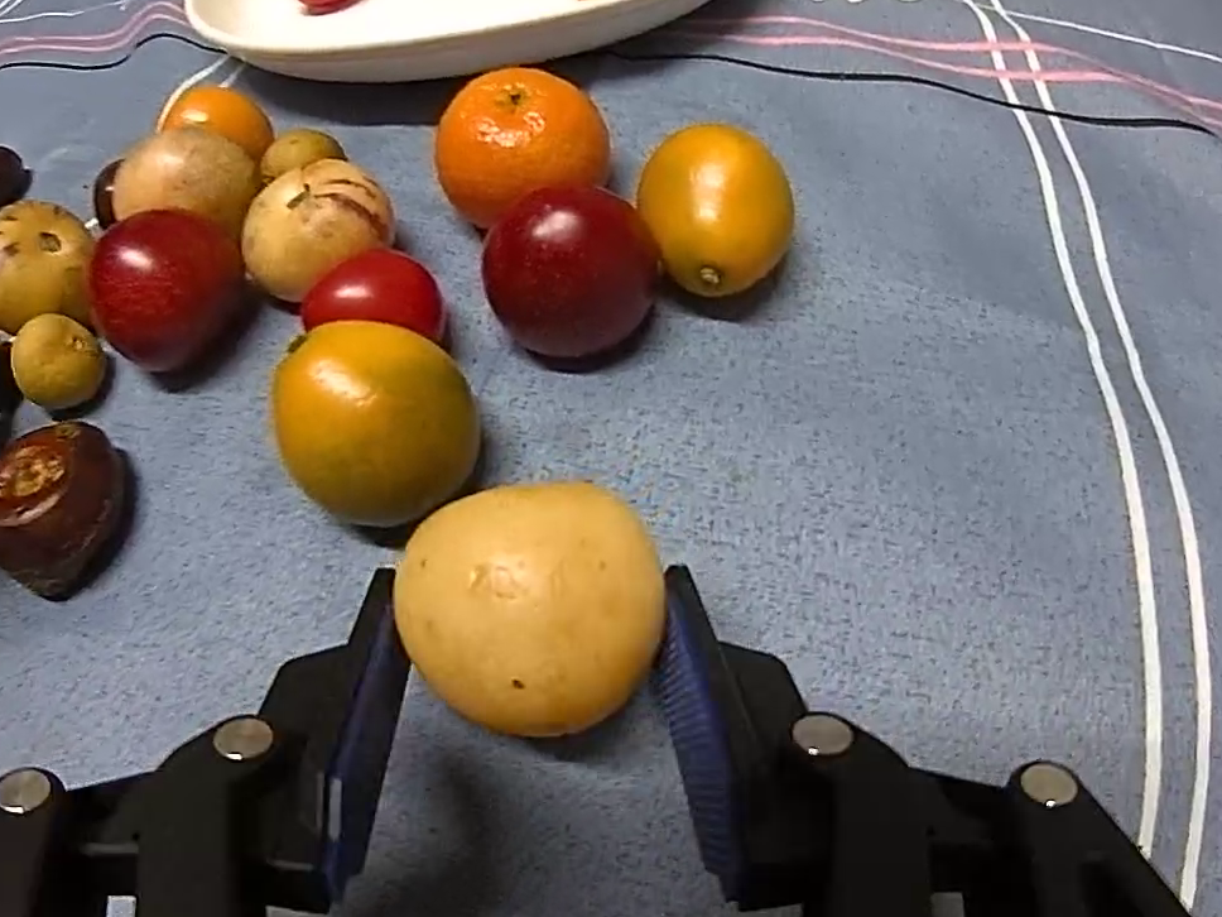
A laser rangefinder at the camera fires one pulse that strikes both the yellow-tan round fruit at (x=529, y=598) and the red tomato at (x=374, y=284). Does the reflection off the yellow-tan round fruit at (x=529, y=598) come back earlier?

yes

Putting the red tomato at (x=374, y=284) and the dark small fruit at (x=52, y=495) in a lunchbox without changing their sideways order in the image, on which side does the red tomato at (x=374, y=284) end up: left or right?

right

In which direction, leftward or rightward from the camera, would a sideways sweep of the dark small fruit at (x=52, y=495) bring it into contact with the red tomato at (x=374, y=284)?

rightward

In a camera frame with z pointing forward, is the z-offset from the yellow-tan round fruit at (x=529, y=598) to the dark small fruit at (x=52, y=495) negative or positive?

positive

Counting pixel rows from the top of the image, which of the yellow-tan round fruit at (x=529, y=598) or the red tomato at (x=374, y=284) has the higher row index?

the yellow-tan round fruit

